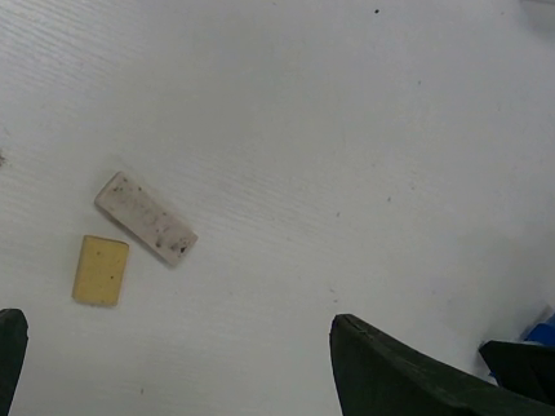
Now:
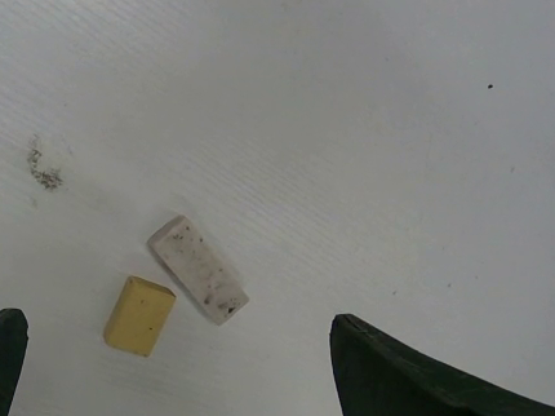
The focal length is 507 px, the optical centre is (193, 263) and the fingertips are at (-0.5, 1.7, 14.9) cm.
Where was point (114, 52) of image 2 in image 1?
[27, 38]
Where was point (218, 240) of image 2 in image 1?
[157, 189]
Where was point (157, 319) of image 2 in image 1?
[116, 268]
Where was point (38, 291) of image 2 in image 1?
[3, 262]
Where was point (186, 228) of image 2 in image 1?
[123, 179]
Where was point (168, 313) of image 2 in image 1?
[125, 263]
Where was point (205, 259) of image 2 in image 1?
[148, 205]
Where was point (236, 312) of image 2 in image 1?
[188, 250]
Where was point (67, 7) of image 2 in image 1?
out of view
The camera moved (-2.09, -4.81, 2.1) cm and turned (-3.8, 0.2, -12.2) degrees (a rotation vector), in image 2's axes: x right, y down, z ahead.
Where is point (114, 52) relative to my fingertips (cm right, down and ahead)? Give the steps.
In image 1: (27, 38)
Lens distortion: small
Without the rotation = (27, 38) rotated by (3.8, -0.2, 12.2) degrees = (76, -35)
Disparity in y = -35 - 52 = -87 px
Pixels from centre = -35 - 263 = -298 px
Depth = (focal length · move down - pixels from centre · move ahead) / disparity = (507 · (-4.81) - (-298) · 2.1) / (-87) = (-2438.67 - (-625.8)) / (-87) = -1812.87 / (-87) = 20.8 cm
Right of the camera = (x - centre x) · depth / focal length = (114 - 193) · 20.8 / 507 = -3.2 cm
Down from the camera = (y - centre y) · depth / focal length = (52 - 263) · 20.8 / 507 = -8.7 cm
From the fingertips = (right, down, depth) - fingertips = (-3.2, -8.7, 20.8) - (-0.5, 1.7, 14.9) = (-2.7, -10.4, 5.9) cm
Between the fingers? no
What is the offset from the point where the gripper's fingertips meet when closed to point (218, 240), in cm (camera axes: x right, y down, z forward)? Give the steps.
In image 1: (157, 189)
Lens distortion: small
Without the rotation = (157, 189) rotated by (3.8, -0.2, 12.2) degrees = (175, 148)
Disparity in y = 148 - 240 = -92 px
Pixels from centre = 148 - 263 = -115 px
Depth = (focal length · move down - pixels from centre · move ahead) / disparity = (507 · (-4.81) - (-115) · 2.1) / (-92) = (-2438.67 - (-241.5)) / (-92) = -2197.17 / (-92) = 23.9 cm
Right of the camera = (x - centre x) · depth / focal length = (218 - 193) · 23.9 / 507 = 1.2 cm
Down from the camera = (y - centre y) · depth / focal length = (240 - 263) · 23.9 / 507 = -1.1 cm
From the fingertips = (right, down, depth) - fingertips = (1.2, -1.1, 23.9) - (-0.5, 1.7, 14.9) = (1.7, -2.8, 9.0) cm
Between the fingers? no
